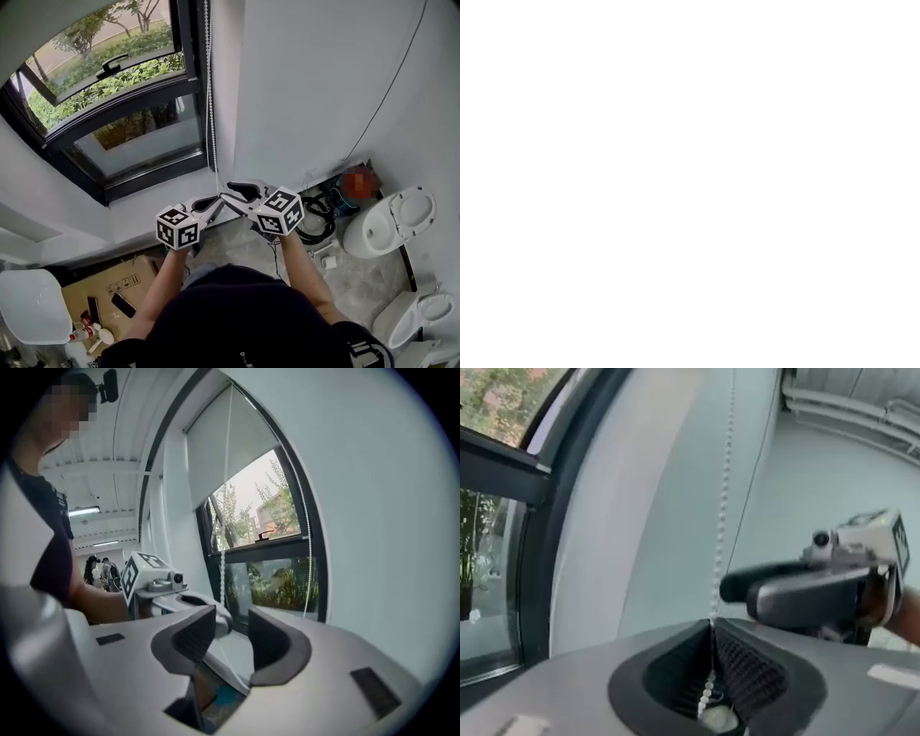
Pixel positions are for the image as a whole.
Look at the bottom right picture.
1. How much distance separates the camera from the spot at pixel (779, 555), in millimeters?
1538 millimeters.
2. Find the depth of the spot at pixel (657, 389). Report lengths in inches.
10.3 inches.
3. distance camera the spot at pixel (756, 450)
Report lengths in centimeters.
79.6 centimeters.
